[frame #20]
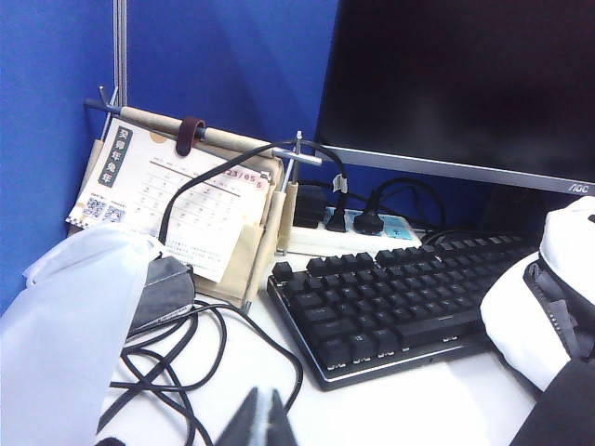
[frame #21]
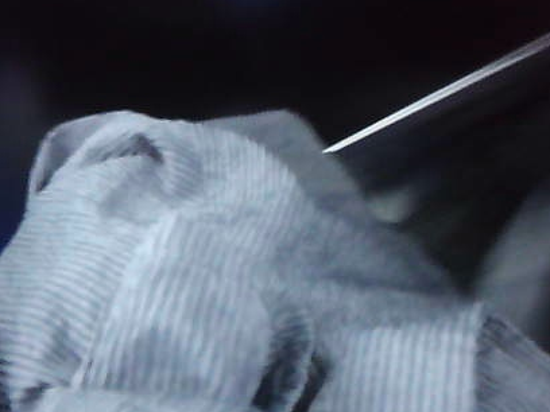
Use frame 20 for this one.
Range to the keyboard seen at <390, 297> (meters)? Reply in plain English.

I'd say 0.397 metres.

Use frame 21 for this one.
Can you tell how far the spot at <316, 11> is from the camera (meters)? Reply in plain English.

I'd estimate 0.268 metres.

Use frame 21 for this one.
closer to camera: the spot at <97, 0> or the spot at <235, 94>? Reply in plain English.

The spot at <97, 0> is in front.

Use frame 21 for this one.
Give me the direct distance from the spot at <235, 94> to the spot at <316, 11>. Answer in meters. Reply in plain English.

About 0.050 metres, straight-line.

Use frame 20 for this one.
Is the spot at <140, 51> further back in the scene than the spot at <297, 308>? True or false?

True.

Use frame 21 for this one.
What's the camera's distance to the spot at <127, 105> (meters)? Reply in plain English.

0.261 metres, roughly.

